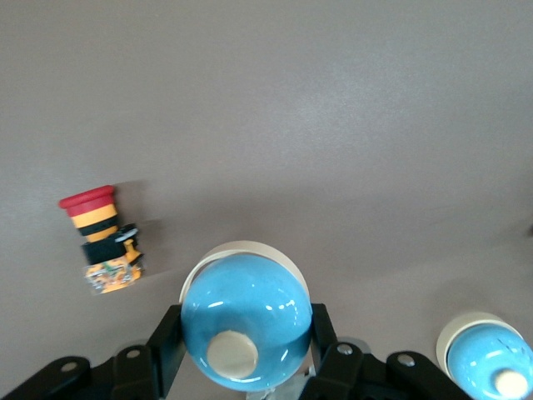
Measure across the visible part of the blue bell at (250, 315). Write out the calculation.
Actual size: about 5.5 cm
Opposite edges: (181, 325), (311, 307)
Apparent size = sqrt((311 - 181)^2 + (325 - 307)^2) = 131 px
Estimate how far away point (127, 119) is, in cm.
25.1
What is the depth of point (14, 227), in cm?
26.6
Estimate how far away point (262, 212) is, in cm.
25.6
